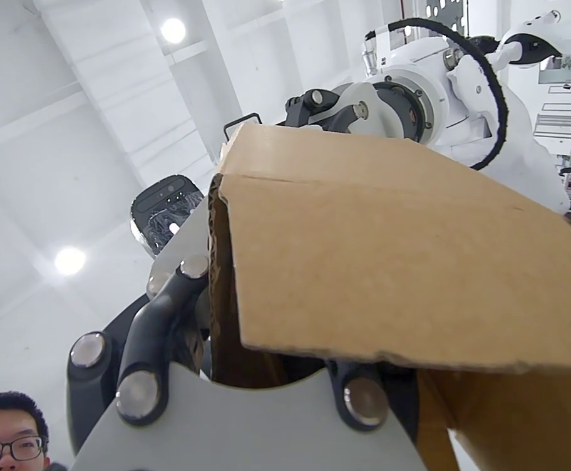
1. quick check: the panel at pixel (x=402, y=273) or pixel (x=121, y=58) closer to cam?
The panel at pixel (x=402, y=273), by the look of it.
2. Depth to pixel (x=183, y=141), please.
I'd say 3.76 metres.
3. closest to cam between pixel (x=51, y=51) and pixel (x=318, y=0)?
Pixel (x=51, y=51) is in front.
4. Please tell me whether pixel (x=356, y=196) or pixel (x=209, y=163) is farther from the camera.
I'd go with pixel (x=209, y=163).
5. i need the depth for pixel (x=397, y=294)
The depth is 0.07 metres.
